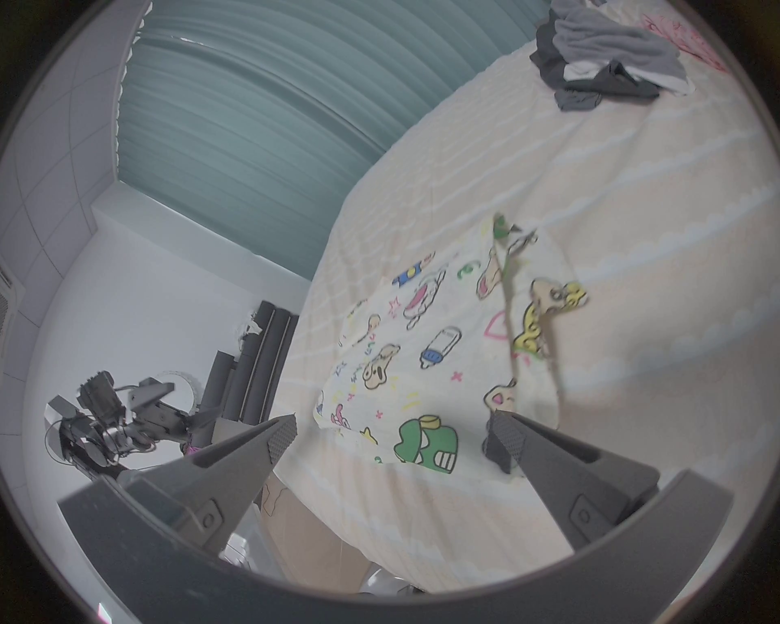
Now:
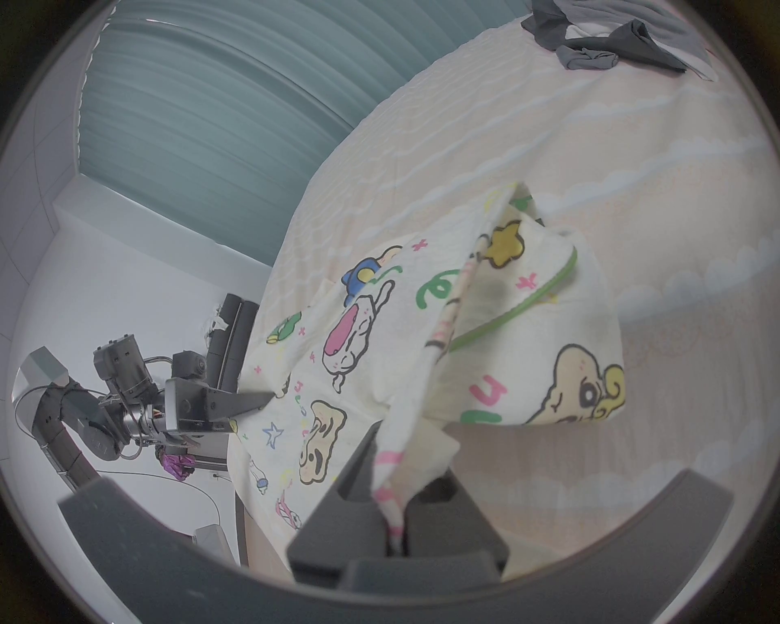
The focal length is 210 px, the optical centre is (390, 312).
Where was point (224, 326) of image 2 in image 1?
[258, 330]
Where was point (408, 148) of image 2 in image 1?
[441, 179]
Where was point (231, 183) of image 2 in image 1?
[270, 198]
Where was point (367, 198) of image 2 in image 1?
[409, 218]
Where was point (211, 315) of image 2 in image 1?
[245, 319]
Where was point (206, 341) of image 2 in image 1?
[239, 343]
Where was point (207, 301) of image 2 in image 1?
[242, 306]
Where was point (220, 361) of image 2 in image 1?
[252, 362]
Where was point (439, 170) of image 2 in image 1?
[465, 200]
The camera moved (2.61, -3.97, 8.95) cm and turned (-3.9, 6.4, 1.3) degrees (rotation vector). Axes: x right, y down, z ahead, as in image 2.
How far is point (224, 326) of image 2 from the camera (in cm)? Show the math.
Match in image 1: (258, 330)
Lens distortion: too large to triangulate
Depth ≈ 160.4 cm
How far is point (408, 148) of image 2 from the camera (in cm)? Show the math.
Match in image 1: (441, 179)
Lens distortion: too large to triangulate
Depth ≈ 27.5 cm
